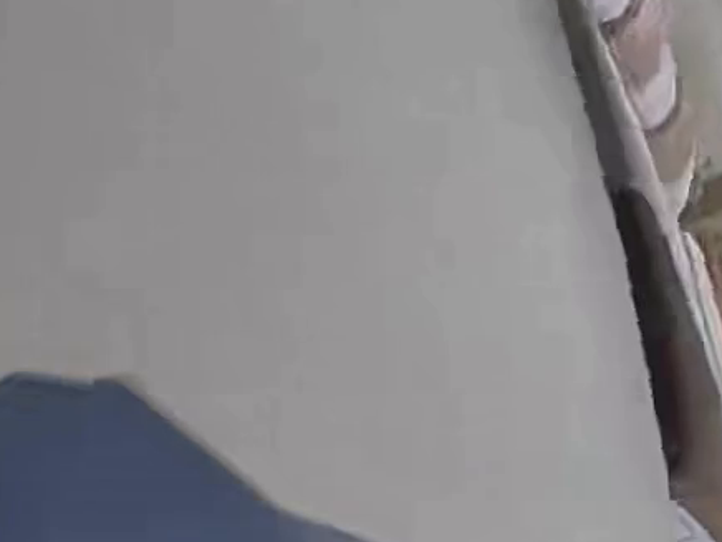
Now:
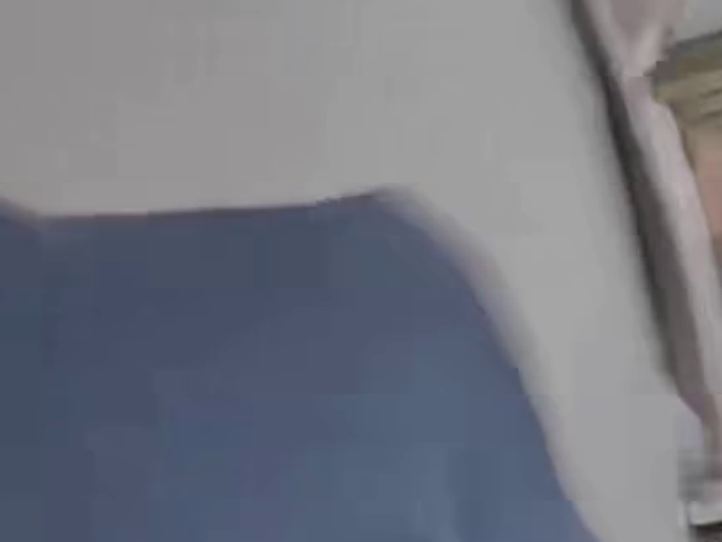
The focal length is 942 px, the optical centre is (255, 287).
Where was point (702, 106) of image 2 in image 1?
out of view
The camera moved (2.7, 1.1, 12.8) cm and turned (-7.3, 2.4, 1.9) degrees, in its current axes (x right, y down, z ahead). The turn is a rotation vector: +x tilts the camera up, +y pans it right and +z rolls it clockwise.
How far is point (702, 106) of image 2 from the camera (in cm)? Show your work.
Match in image 1: out of view, so can't triangulate
Depth ≈ 466.9 cm
